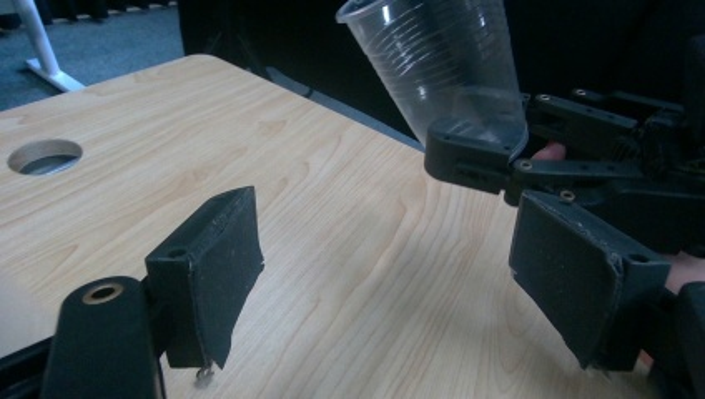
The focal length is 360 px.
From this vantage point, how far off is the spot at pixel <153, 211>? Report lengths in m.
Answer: I'd estimate 0.279 m.
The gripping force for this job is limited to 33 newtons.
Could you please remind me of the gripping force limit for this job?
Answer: The gripping force limit is 33 newtons.
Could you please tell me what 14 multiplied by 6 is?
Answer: 14 multiplied by 6 is 84.
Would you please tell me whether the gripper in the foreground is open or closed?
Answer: The foreground gripper is open, with a wide gap between its jaws.
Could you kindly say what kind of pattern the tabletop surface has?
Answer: The tabletop has a light wood-grain pattern.
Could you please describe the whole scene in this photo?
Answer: Two black gripper jaws reach in over a light wood-grain table that has a round hole near its left side. At the upper right, another black gripper holds a clear plastic cup at a tilt. The background is mostly dark, with a bluish-grey floor and a white leg or stand at the upper left.
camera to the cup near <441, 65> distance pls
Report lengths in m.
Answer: Roughly 0.146 m.
